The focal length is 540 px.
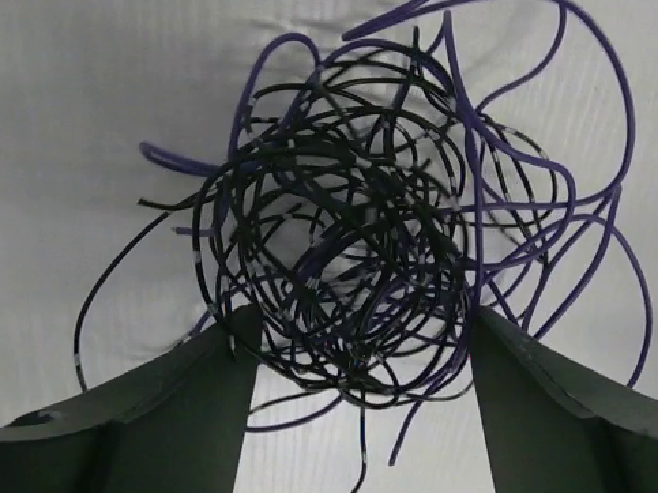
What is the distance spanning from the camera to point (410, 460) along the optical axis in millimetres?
221

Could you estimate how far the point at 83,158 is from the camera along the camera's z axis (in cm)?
14.8

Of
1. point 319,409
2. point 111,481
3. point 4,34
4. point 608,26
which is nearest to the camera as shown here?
point 111,481

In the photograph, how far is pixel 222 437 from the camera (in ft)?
0.379

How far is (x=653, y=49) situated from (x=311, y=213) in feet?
0.423

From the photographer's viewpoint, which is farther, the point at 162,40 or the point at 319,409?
the point at 319,409

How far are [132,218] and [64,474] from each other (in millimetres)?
109

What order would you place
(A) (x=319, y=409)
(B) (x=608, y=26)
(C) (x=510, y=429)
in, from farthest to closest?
1. (A) (x=319, y=409)
2. (B) (x=608, y=26)
3. (C) (x=510, y=429)

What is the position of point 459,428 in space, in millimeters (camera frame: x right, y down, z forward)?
(55, 77, 220)

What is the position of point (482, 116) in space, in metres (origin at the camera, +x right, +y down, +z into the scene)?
(0.049, -0.042, 0.168)

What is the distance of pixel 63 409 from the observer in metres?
0.080

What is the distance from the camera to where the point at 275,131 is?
14.8 centimetres

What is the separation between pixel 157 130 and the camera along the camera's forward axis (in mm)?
150

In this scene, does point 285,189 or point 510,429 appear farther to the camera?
point 285,189

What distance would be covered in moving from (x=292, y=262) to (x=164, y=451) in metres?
0.092

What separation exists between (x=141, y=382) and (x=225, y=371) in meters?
0.027

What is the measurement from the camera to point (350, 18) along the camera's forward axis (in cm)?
14.9

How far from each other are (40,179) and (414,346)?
0.422 feet

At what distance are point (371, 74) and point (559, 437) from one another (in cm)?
11.4

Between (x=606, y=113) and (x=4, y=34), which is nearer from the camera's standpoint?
(x=4, y=34)

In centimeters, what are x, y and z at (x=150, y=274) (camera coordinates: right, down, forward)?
(-5.5, 0.9, 16.5)

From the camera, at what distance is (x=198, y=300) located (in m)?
0.171

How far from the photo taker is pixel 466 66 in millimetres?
161
